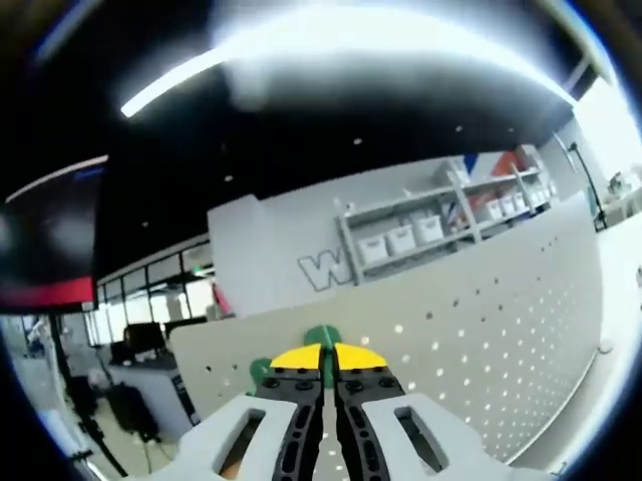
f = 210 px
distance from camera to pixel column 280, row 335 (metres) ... 0.141
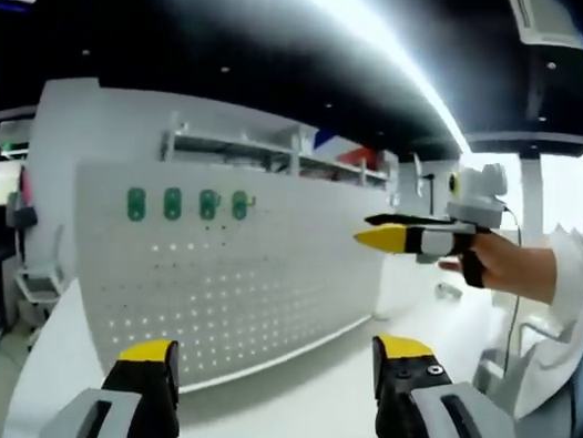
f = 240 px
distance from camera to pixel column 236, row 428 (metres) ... 0.230
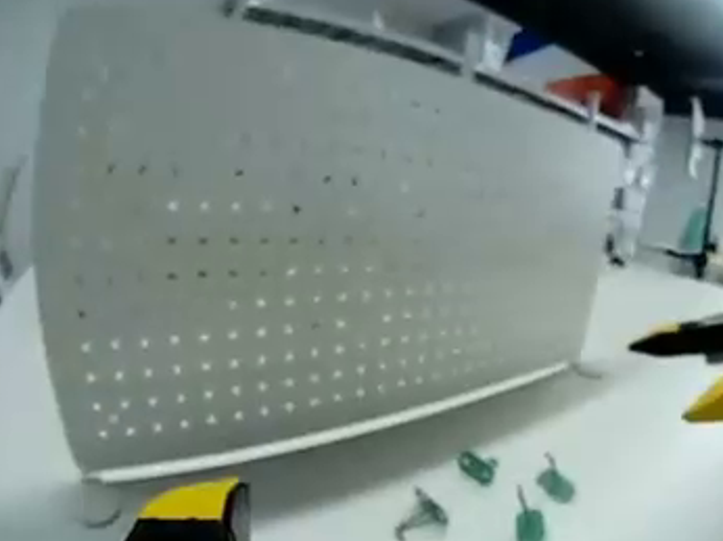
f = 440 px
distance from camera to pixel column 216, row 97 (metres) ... 0.307
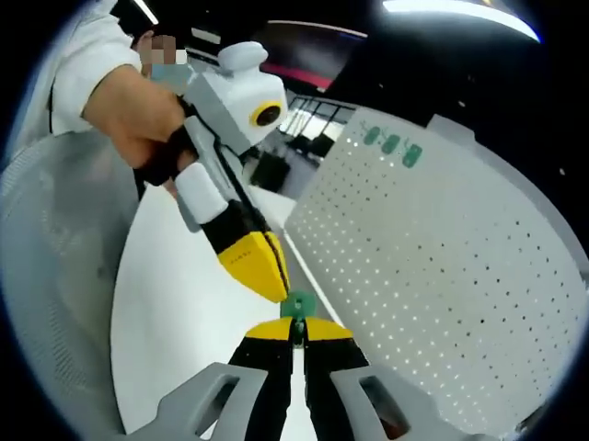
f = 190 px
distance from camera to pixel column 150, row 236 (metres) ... 0.254
